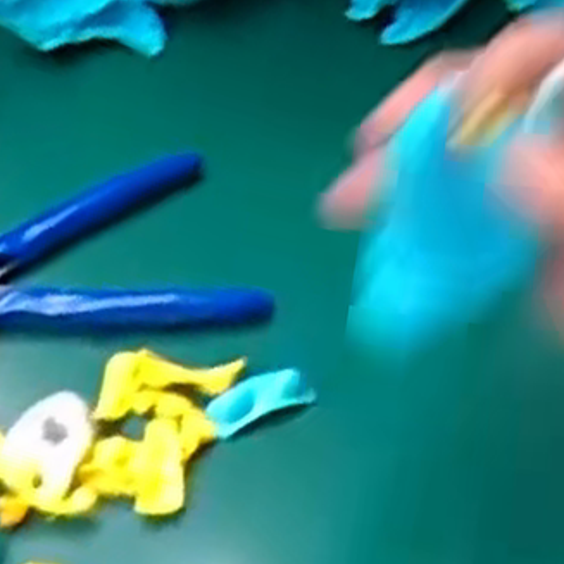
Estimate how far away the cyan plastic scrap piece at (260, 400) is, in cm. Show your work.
Edges: (208, 421), (305, 380)
True size ≈ 3.3 cm
Apparent size = √((305 - 208)² + (421 - 380)²) = 105 px
Focal length ≈ 1280 px
Depth = focal length × true size / apparent size = 1280 × 3.3 / 105 = 40.2 cm
